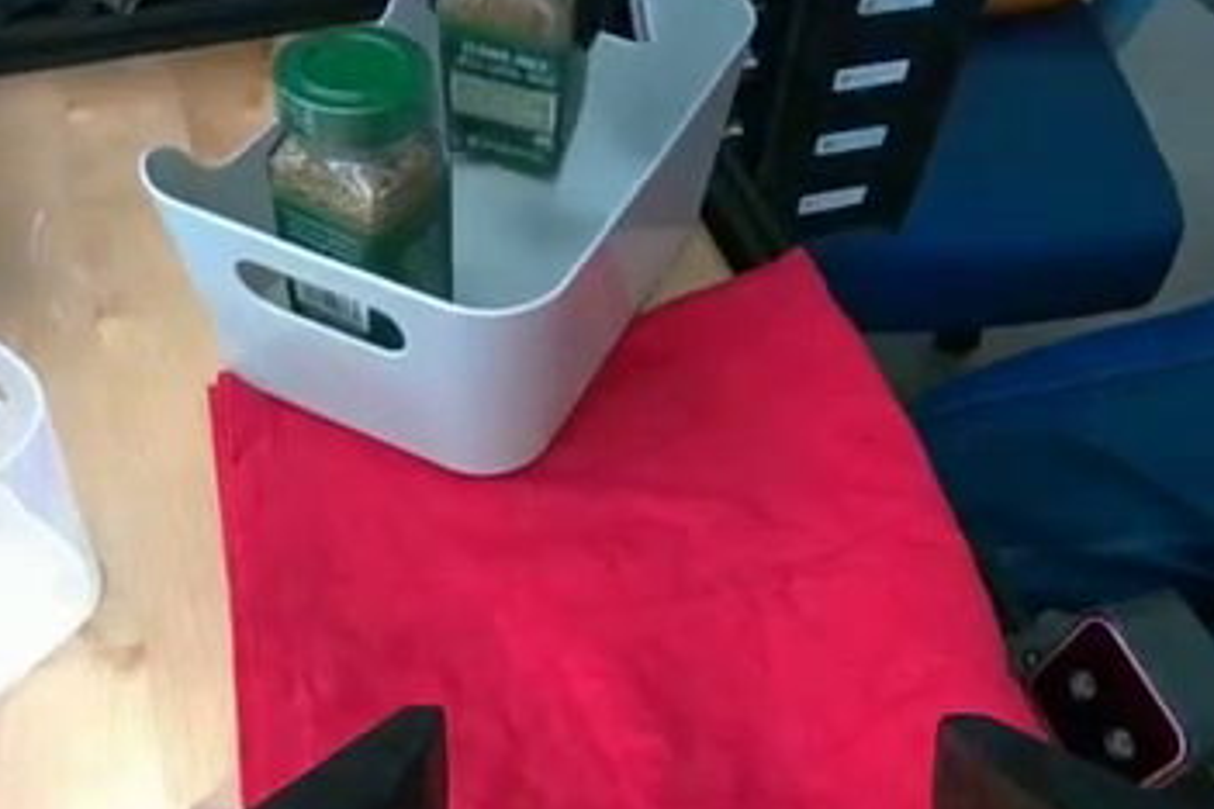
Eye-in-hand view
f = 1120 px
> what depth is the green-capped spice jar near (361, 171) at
About 0.316m
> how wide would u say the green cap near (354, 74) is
About 0.042m
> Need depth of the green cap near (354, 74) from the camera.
About 0.307m
